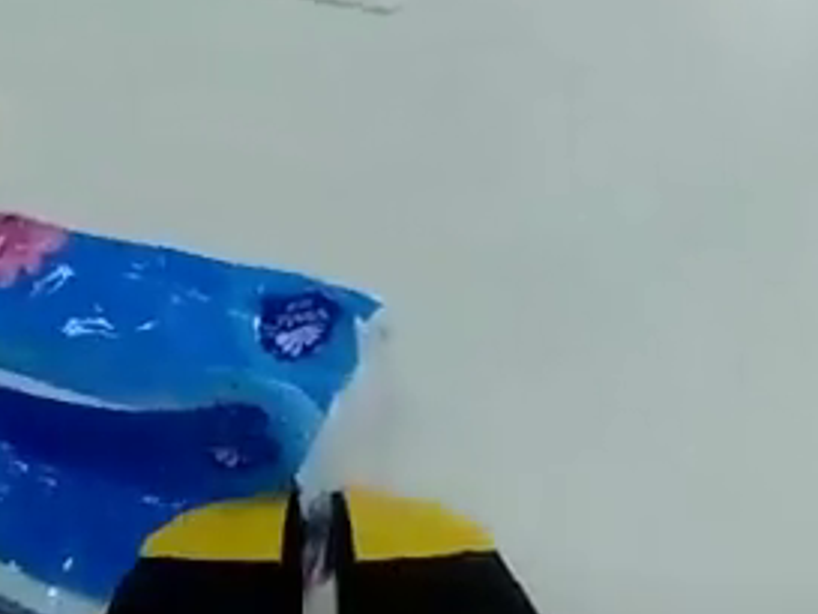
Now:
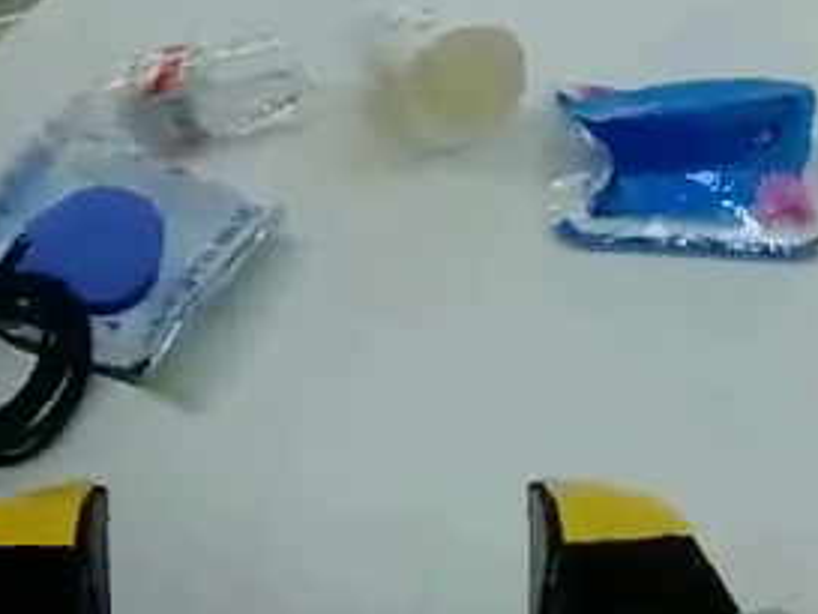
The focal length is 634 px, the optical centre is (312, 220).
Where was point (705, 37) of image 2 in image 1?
[319, 122]
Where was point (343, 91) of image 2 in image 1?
out of view
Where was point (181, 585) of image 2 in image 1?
out of view
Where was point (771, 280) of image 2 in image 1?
out of view
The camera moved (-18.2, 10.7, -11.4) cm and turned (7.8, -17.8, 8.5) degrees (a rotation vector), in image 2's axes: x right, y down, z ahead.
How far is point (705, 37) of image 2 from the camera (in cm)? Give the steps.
In image 1: (319, 122)
Lens distortion: too large to triangulate
Estimated depth ~ 33.9 cm
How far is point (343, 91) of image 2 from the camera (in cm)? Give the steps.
In image 1: out of view, so can't triangulate
Estimated depth ~ 39.1 cm
